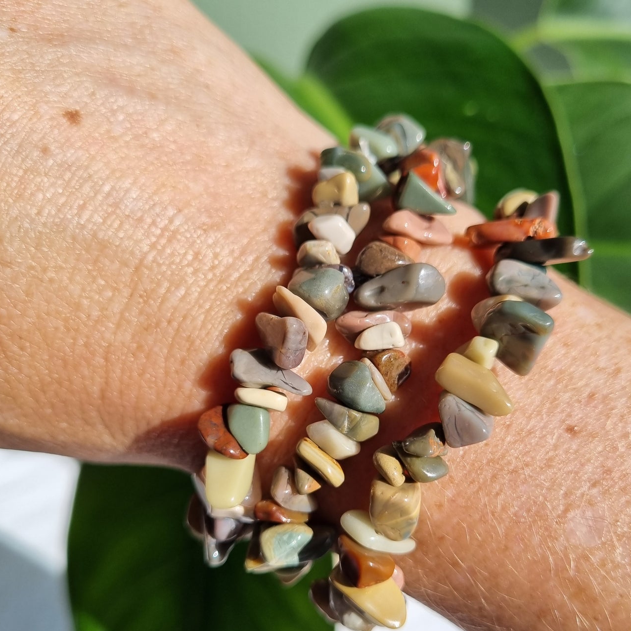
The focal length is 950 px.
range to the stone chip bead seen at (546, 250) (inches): 5.0
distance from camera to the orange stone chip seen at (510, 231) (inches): 5.2
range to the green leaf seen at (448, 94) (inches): 7.9
